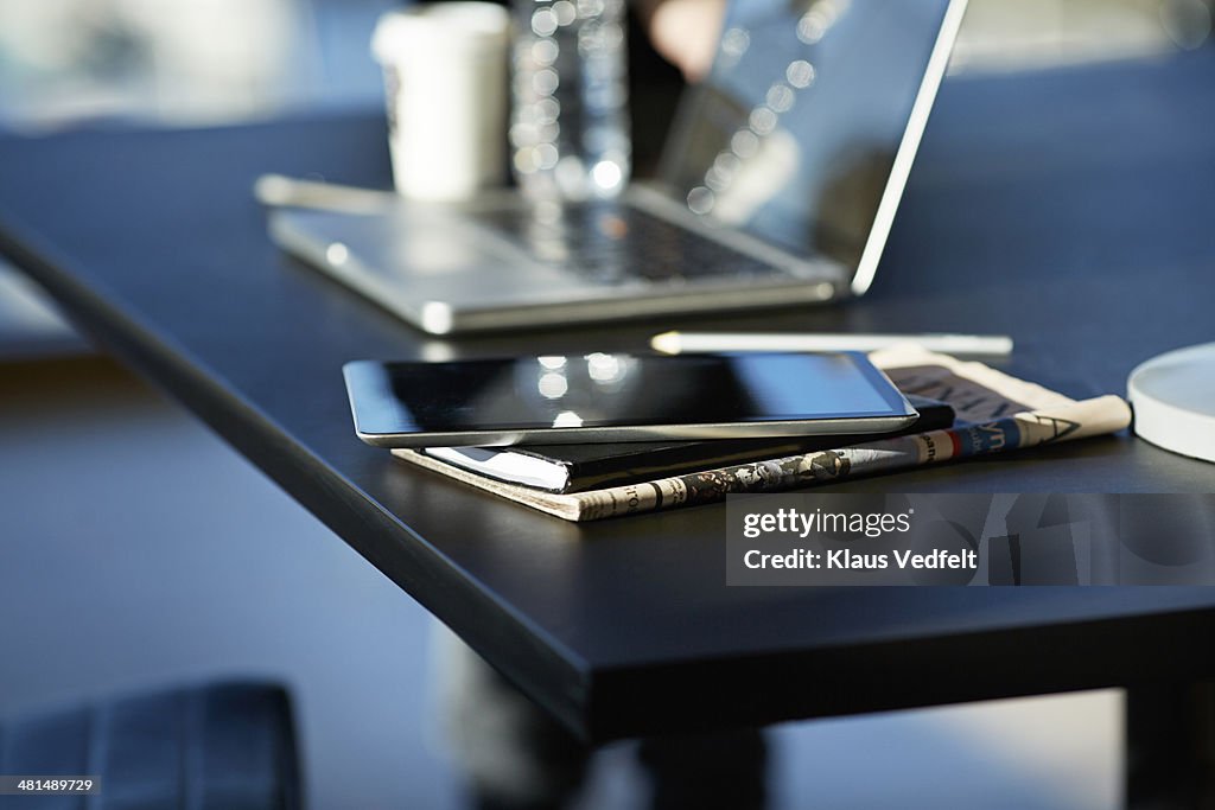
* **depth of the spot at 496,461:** 93.4 cm
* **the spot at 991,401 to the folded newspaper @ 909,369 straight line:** 4.5 cm
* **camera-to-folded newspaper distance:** 104.2 cm
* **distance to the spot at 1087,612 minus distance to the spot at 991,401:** -15.6 cm
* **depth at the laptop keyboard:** 129.4 cm
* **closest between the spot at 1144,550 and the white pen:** The spot at 1144,550
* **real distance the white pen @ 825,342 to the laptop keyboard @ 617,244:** 18.3 cm
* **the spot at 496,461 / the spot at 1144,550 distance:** 23.9 cm
